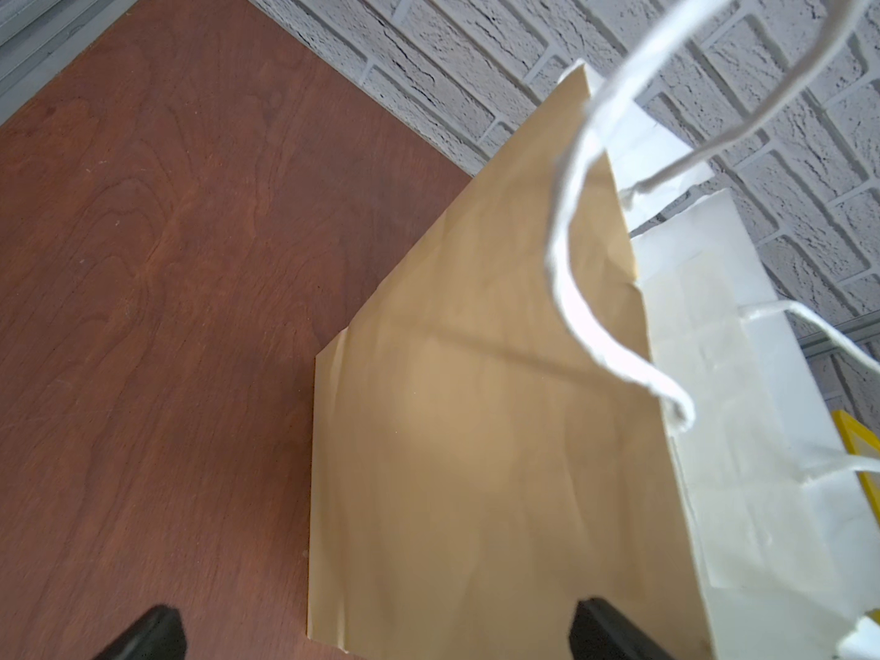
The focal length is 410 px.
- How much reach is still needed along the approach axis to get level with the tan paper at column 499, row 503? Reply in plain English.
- To be level with the tan paper at column 499, row 503, the gripper must still advance 0.054m.
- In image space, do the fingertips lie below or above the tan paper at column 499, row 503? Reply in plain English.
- In the shot, the fingertips are below the tan paper at column 499, row 503.
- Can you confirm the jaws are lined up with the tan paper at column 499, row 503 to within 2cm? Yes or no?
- No.
